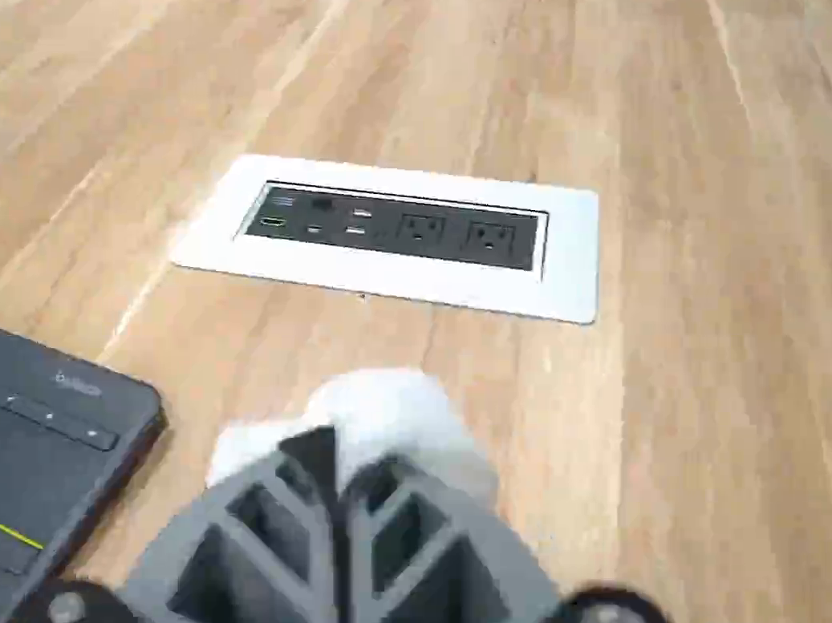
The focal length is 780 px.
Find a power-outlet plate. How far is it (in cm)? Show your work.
Pixel: (456, 233)
Opposite edges: (258, 208), (536, 242)
Size in the image = sqrt((536 - 258)^2 + (242 - 208)^2) = 280 px
True size: about 17.8 cm
Depth = focal length * true size / size in the image = 780 * 17.8 / 280 = 49.6 cm
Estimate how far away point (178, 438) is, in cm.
37.2
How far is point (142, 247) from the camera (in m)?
0.49
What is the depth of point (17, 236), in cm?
50.4
